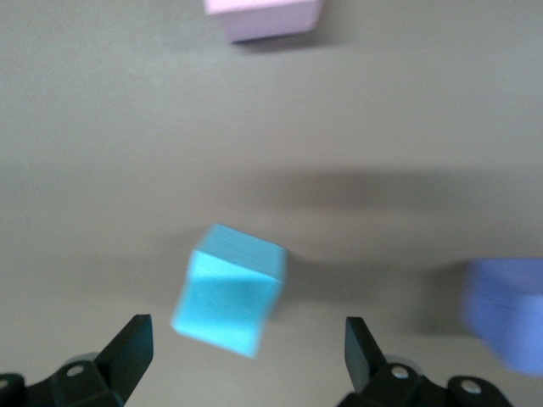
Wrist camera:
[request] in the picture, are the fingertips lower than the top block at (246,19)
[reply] Yep
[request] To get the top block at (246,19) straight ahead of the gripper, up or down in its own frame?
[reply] Up
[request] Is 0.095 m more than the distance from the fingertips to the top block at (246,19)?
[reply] Nope
